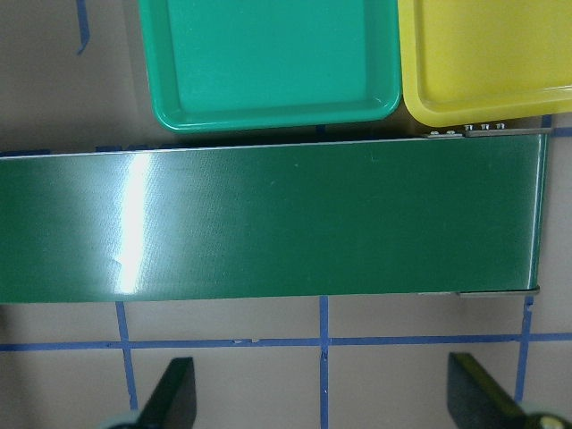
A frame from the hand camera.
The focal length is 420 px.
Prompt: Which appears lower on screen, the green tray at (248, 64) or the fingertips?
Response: the fingertips

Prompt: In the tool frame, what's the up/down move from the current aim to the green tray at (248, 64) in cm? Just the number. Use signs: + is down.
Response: -18.2

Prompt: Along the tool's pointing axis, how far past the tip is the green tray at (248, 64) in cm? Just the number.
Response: 29.3

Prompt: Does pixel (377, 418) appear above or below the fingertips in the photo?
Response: below

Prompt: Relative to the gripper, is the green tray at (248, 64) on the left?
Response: yes

